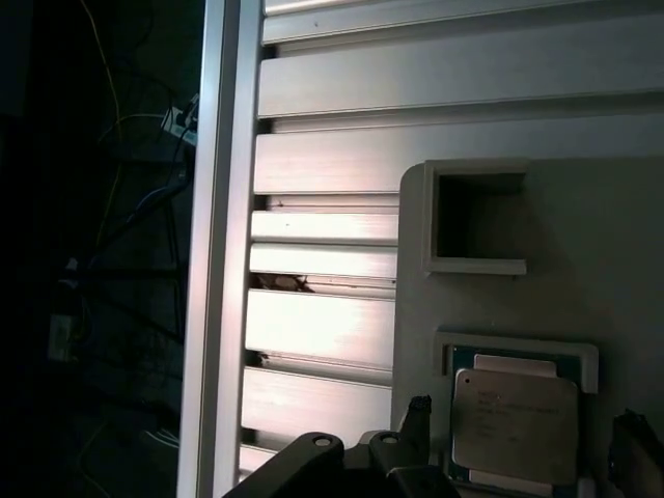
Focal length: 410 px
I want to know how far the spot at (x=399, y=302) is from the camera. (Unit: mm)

174 millimeters

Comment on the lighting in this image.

The lighting is uneven, with a bright glare on the metal slats and deep shadow along the left side.

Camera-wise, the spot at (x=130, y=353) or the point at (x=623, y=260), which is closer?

the point at (x=623, y=260)

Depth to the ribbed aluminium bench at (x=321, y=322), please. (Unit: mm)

210 millimeters

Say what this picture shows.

A computer processor sits in a raised frame on a grey plate, which lies on a slotted metal bench with black gripper parts at the bottom edge and a dark area with cables to the left.

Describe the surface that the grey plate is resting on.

It rests on a silver metal surface made of slotted, ribbed profiles.

